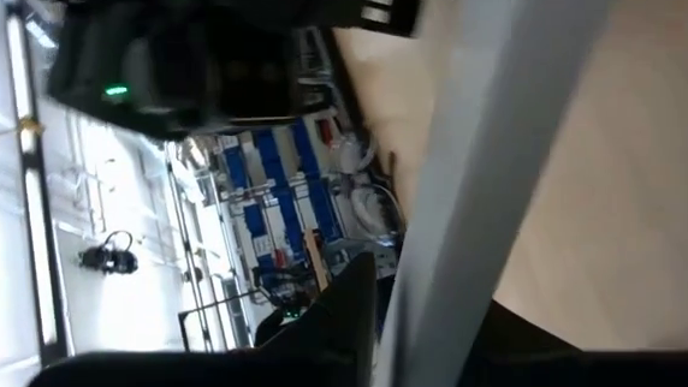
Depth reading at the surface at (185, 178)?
Close to 13.7 feet.

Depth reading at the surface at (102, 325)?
Close to 10.3 feet.

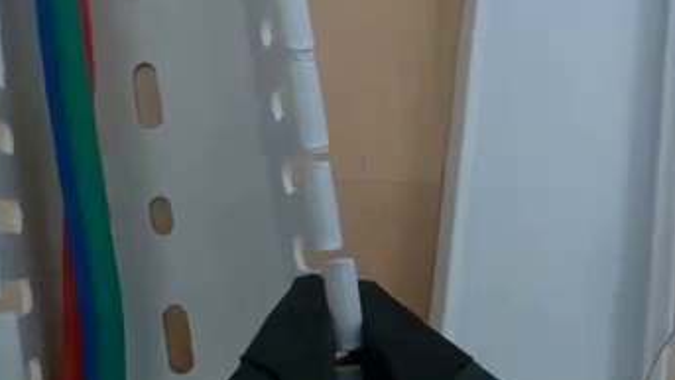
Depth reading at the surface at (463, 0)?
Close to 0.5 feet.

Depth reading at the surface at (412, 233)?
Close to 0.5 feet.

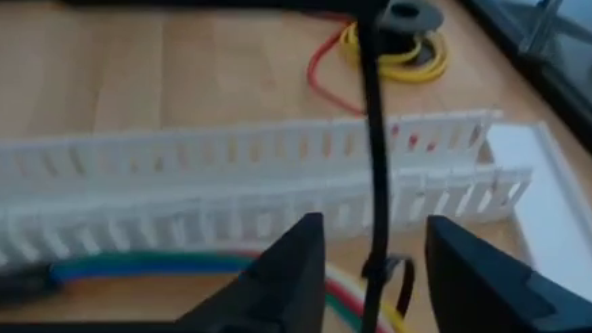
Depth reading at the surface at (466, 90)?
Close to 1.2 feet.

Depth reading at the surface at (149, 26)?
Close to 1.3 feet.

